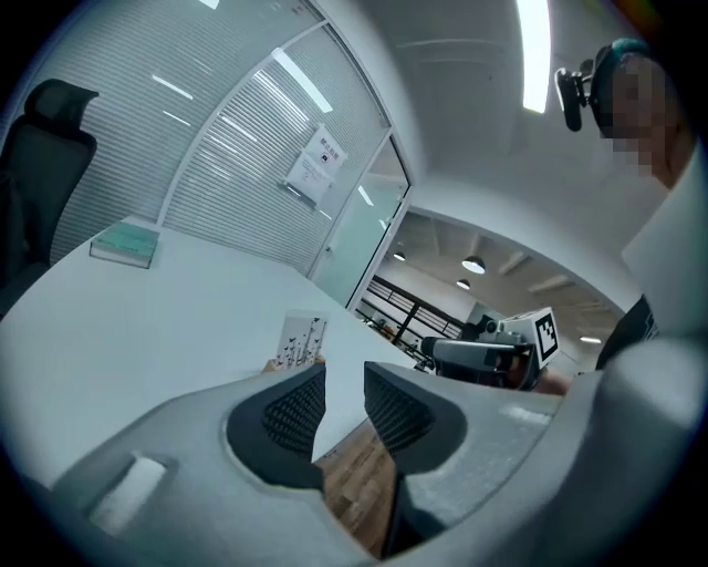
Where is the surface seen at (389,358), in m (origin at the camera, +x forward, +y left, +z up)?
(0.544, -0.128, -0.264)

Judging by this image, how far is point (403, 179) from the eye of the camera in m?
1.993

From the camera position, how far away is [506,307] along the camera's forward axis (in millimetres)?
3800

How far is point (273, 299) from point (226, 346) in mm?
307

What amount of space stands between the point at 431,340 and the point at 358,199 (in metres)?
1.679

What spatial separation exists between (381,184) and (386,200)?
26.2 cm

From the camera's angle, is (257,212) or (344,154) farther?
(344,154)

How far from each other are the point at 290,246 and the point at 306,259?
207 mm

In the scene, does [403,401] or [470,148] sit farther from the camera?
[470,148]

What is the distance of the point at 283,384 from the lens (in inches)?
2.87

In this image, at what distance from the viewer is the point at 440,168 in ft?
6.838

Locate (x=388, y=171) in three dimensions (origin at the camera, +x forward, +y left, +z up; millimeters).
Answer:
(1719, -417, 1301)

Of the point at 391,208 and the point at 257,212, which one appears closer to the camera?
the point at 257,212

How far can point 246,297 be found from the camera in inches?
18.37

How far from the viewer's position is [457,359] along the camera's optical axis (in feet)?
0.510

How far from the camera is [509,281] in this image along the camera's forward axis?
12.424 feet

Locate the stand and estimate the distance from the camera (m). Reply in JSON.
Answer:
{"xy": [301, 341], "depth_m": 0.249}

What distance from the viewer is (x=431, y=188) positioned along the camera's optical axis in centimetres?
210.3
